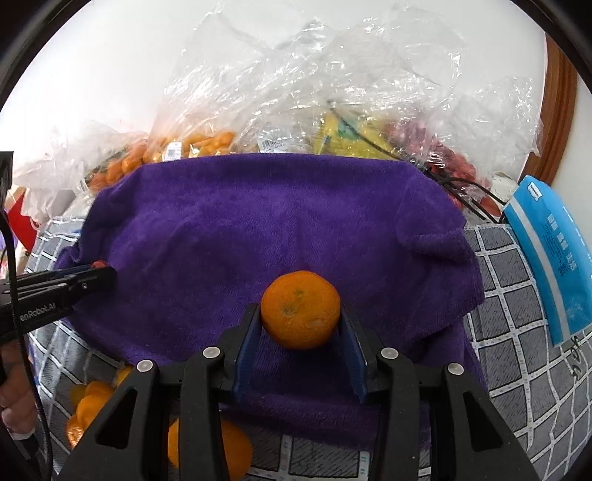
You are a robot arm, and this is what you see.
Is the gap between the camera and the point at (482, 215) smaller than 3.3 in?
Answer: No.
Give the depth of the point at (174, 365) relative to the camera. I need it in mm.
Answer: 69 mm.
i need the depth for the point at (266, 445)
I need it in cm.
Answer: 8.8 cm.
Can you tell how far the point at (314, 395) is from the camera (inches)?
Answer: 4.1 in.
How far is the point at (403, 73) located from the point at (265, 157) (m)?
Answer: 0.161 m.
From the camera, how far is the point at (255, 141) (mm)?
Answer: 240 mm.
